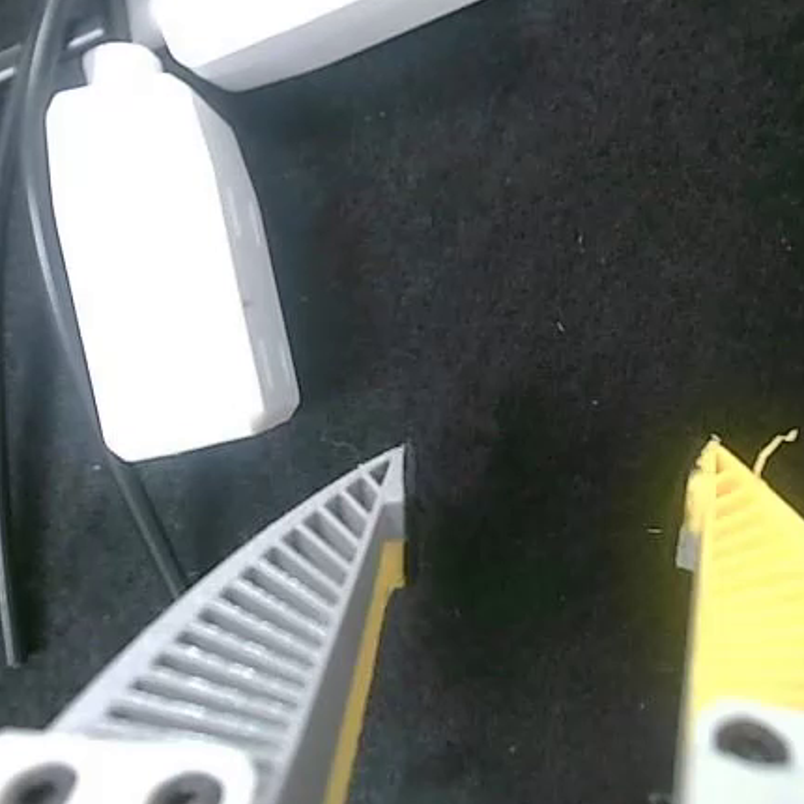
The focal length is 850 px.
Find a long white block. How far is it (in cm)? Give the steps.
Location: (169, 273)
Endpoints: (118, 43), (208, 445)
Apparent size = √((208 - 118)² + (445 - 43)²) = 412 px
True size ≈ 5.8 cm
Distance = focal length · true size / apparent size = 850 · 5.8 / 412 = 12.0 cm
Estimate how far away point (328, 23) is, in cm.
12.2
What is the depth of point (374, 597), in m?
0.096
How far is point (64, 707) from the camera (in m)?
0.140
